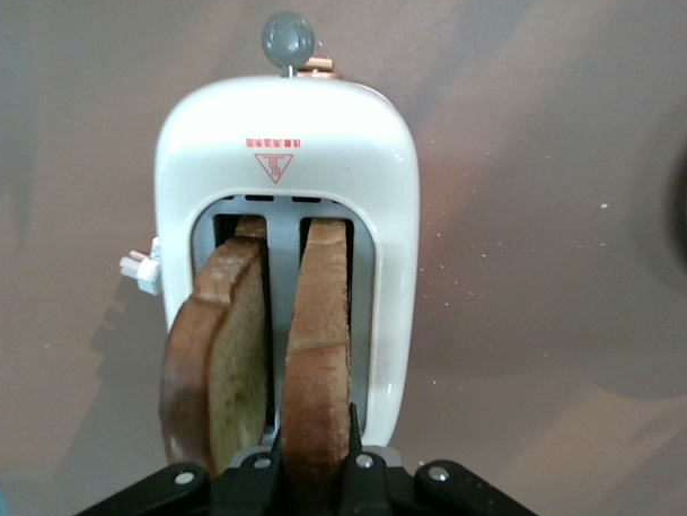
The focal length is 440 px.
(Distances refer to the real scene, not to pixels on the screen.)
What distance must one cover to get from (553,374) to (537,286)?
0.312ft

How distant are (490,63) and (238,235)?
235 mm

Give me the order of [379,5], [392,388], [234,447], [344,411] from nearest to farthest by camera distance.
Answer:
[344,411]
[234,447]
[392,388]
[379,5]

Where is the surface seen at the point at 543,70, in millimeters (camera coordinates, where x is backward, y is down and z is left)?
(-324, -140, -149)

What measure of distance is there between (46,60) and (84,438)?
1.220 ft

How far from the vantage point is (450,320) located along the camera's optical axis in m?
0.40

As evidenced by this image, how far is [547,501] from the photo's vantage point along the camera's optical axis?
46.5cm

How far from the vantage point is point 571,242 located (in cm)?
36.7

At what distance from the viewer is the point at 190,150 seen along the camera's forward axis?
195mm

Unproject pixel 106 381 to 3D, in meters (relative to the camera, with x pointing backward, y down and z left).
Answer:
(-0.439, 0.124, 0.239)

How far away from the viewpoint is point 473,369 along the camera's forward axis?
1.359ft

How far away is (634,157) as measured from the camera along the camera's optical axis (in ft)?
1.12

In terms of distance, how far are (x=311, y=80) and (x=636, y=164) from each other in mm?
288

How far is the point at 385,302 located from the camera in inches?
8.48

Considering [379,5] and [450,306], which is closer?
[379,5]

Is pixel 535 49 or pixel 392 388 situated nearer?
pixel 392 388

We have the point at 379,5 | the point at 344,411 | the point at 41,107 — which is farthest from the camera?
the point at 41,107

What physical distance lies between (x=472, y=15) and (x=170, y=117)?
23.6 centimetres

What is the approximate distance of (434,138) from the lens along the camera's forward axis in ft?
1.13

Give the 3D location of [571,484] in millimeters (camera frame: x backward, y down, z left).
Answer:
(-456, 241, -242)

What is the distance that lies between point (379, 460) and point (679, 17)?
1.224ft

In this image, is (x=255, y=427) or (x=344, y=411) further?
(x=255, y=427)

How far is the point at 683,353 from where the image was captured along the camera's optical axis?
39.6cm
